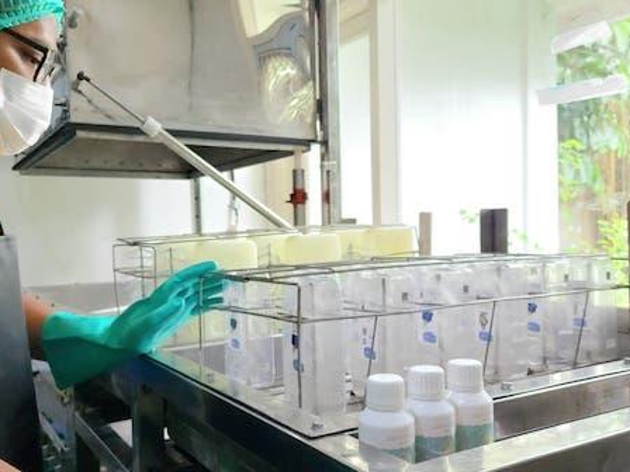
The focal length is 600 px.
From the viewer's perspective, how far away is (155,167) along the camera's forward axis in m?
2.45

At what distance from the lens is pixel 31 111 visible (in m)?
1.02

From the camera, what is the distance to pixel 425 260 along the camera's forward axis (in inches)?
43.4

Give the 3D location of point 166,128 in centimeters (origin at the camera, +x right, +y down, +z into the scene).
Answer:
(-44, -32, 176)

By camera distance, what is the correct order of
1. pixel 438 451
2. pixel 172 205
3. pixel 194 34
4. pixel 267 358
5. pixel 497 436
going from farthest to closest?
1. pixel 172 205
2. pixel 194 34
3. pixel 267 358
4. pixel 497 436
5. pixel 438 451

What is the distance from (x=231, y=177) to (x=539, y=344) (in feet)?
6.83

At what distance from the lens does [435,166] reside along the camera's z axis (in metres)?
3.16

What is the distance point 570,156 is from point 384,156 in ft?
2.62

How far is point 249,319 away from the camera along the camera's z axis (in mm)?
1021

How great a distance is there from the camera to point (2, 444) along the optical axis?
0.94 meters

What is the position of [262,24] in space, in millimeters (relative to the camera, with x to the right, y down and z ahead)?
(-168, -669, 1923)

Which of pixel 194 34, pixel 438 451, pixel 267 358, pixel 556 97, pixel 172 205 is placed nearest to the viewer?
pixel 438 451

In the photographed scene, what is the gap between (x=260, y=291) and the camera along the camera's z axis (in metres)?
1.07

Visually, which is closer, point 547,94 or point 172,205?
point 547,94

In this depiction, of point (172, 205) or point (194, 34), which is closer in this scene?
point (194, 34)

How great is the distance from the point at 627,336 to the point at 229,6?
1.44 metres

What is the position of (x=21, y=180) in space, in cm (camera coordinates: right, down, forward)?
(-134, -25, 270)

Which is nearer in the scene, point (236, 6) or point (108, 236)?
point (236, 6)

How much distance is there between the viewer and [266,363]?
1.02 meters

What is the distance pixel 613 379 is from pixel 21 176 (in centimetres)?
258

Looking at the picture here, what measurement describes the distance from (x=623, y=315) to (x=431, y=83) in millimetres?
2262

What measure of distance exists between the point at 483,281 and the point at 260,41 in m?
1.21

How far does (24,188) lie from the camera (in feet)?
8.88
